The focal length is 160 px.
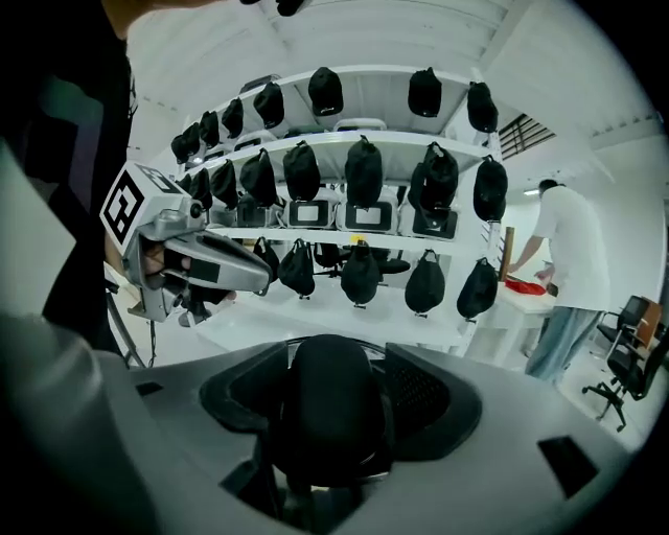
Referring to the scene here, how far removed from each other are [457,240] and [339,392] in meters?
0.917

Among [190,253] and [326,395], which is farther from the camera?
[190,253]

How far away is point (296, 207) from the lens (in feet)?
2.774

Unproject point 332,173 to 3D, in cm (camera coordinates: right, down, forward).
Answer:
(0.1, -64.1, 99.5)

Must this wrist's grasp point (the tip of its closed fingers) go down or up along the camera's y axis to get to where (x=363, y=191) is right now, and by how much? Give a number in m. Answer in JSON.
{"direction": "up", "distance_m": 0.320}

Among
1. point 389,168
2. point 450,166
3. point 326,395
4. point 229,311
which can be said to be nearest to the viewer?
point 326,395

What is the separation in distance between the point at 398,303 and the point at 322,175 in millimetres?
1010

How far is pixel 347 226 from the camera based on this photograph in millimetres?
784

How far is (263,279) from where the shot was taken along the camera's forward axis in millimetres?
150

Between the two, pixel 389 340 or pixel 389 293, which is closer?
pixel 389 340

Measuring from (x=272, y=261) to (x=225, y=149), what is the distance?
946mm

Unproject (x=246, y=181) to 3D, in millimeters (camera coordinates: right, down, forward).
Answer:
(-362, -358, 563)

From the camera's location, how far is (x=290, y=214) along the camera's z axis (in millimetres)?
864

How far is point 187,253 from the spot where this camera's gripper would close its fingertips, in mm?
138

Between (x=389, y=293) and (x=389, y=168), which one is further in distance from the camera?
(x=389, y=293)

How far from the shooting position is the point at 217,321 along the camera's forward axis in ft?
4.128

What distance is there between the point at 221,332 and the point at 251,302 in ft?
2.249

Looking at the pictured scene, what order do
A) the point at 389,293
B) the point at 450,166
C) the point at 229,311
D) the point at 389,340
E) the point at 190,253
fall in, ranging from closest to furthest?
the point at 190,253 < the point at 450,166 < the point at 389,340 < the point at 389,293 < the point at 229,311

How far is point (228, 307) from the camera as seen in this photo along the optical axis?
1.506 metres

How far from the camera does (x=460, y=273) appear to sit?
0.774 meters

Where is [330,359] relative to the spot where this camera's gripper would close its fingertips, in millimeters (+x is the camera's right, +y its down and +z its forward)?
(6, 5, -17)

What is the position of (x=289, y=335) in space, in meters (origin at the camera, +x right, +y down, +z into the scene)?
(-0.362, 0.573, 1.218)

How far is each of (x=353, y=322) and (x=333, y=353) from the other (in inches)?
26.05

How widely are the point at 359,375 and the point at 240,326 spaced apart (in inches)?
59.41

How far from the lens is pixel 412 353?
0.067 metres

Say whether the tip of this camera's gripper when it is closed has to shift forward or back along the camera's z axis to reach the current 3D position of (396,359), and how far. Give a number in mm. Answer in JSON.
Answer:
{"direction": "back", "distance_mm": 36}

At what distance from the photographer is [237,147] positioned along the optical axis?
2.657ft
